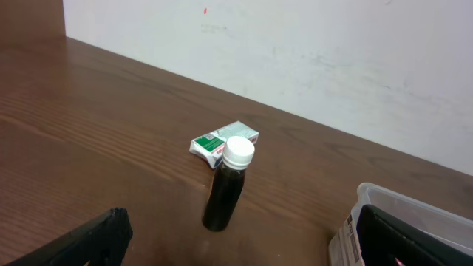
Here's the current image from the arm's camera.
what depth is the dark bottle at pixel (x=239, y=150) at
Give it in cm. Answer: That's 23.0 cm.
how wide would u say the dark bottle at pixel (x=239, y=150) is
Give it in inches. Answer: Looks like 1.2 in.
